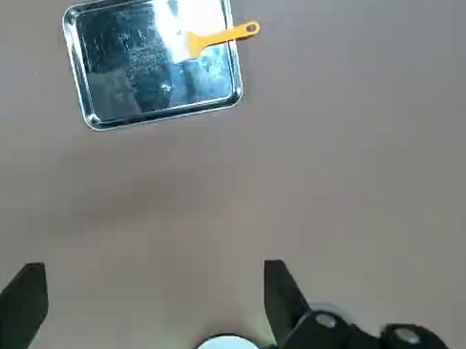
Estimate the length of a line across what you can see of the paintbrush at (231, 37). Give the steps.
Actual size: about 10.8 cm
Endpoints: (188, 45), (255, 34)
Size in the image = sqrt((255 - 188)^2 + (45 - 34)^2) = 68 px
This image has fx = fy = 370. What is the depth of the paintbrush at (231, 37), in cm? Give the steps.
Distance = focal length * actual size / size in the image = 370 * 10.8 / 68 = 58.8 cm
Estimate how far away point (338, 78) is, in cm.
60.6
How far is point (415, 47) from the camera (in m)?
0.592
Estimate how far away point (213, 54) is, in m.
0.604
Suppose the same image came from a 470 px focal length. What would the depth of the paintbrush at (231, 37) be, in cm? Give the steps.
Distance = focal length * actual size / size in the image = 470 * 10.8 / 68 = 74.6 cm
